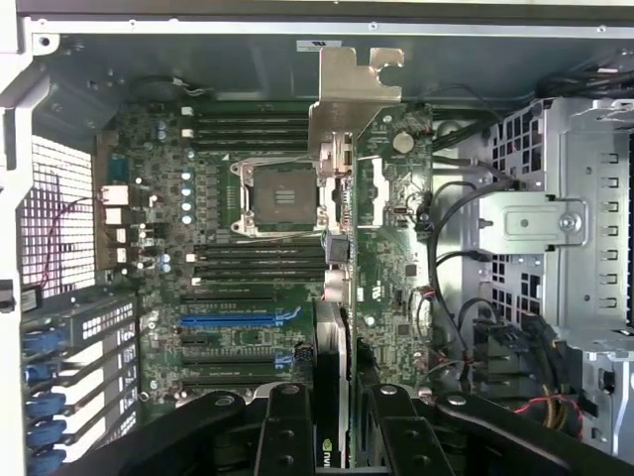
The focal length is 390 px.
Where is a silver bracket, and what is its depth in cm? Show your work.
Position in the image: (520, 222)
Opposite edges: (479, 223), (585, 223)
Apparent size = 585 - 479 = 106 px
Real size ≈ 8.6 cm
Distance from the camera = focal length * real size / apparent size = 390 * 8.6 / 106 = 31.6 cm
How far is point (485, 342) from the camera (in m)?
0.32
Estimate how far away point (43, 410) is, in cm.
25.1
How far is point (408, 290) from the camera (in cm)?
38.1
